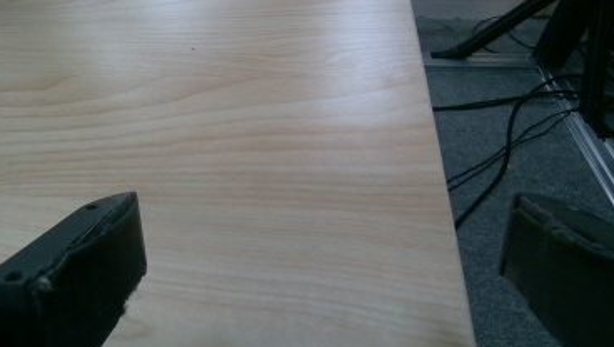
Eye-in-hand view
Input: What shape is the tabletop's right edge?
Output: A straight line
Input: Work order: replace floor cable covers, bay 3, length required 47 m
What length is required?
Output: The required length is 47 m.
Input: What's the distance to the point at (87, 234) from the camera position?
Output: 6.7 cm
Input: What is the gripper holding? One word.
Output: Nothing
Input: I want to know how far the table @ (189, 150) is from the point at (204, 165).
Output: 1.3 cm
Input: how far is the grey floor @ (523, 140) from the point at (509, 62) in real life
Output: 37.4 cm
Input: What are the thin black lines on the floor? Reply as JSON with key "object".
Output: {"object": "cables"}
